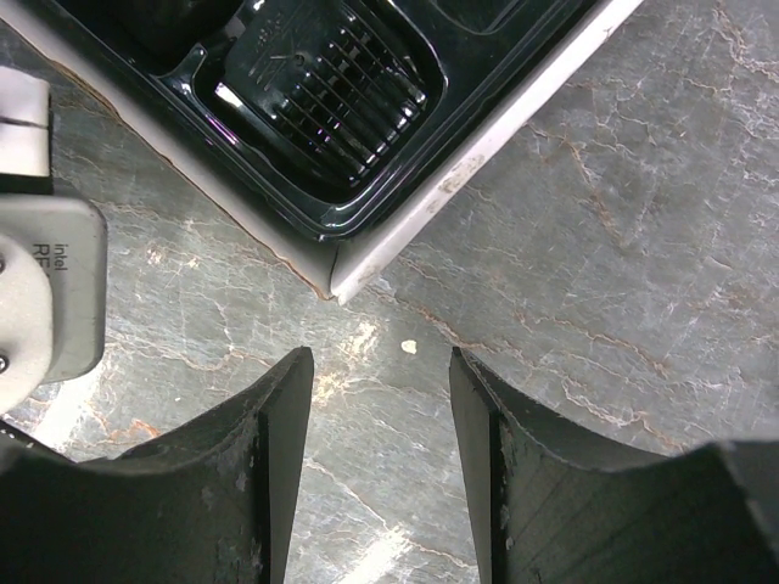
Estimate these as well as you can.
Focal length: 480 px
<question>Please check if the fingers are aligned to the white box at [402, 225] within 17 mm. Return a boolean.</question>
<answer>False</answer>
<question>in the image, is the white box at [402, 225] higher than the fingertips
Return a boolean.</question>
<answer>True</answer>
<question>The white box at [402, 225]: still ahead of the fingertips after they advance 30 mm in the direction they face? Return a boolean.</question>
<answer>False</answer>
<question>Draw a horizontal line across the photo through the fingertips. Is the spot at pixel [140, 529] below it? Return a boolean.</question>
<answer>True</answer>
